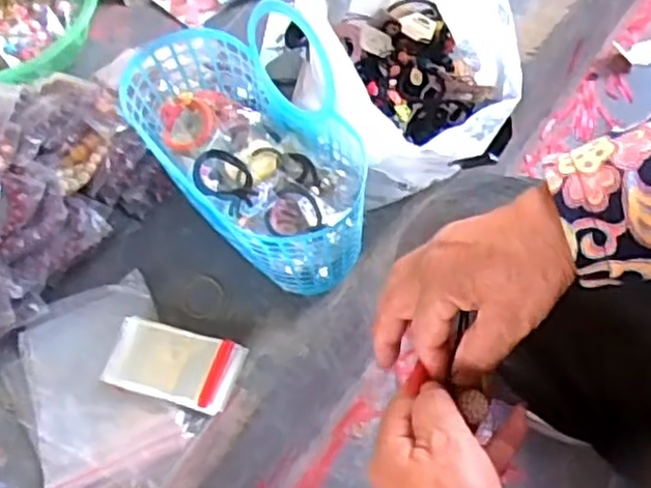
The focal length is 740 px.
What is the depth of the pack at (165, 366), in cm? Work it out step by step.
Edge pixels: (114, 347), (234, 383)
Actual span ≈ 11.7 cm
Span in pixels = sqrt((234 - 114)^2 + (383 - 347)^2) = 125 px
Distance = focal length * actual span / span in pixels = 740 * 11.7 / 125 = 69.3 cm
